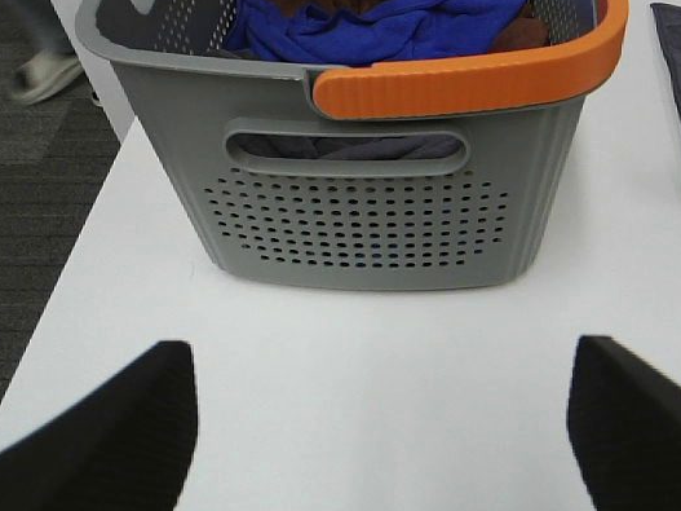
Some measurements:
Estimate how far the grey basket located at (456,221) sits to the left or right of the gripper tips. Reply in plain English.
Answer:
4.6 cm to the right, roughly.
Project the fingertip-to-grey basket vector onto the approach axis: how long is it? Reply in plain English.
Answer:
Around 23.1 cm forward.
